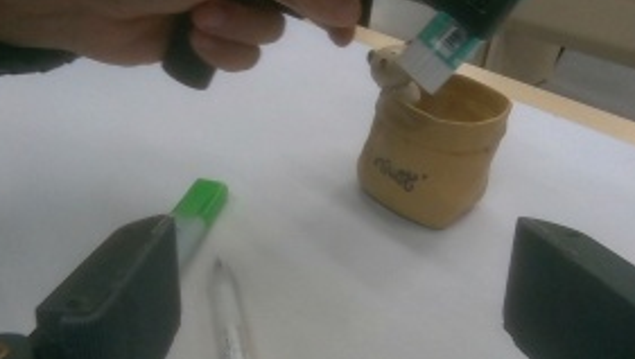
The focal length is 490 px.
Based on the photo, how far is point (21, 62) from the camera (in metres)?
0.22

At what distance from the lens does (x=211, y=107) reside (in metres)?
0.44

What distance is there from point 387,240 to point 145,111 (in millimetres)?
246

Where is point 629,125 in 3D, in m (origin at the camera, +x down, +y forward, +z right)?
(-0.053, 0.503, 0.309)

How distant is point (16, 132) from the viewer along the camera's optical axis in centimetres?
38.6

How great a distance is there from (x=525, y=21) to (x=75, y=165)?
5.301ft

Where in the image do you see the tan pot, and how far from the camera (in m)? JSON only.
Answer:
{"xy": [432, 159], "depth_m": 0.289}

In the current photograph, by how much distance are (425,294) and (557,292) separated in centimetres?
19.0

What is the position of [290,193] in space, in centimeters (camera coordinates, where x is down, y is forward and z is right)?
(1.0, 34.0, -1.9)

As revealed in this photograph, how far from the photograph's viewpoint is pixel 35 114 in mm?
410

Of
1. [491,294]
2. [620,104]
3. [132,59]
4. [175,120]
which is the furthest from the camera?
[620,104]

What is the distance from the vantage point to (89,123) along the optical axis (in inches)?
15.92

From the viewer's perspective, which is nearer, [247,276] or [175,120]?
[247,276]

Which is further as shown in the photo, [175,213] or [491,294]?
[175,213]

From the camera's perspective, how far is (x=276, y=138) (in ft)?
1.31

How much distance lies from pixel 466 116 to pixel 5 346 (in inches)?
12.01

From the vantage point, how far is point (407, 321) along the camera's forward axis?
0.828ft

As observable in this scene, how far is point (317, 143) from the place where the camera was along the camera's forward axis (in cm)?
39.8
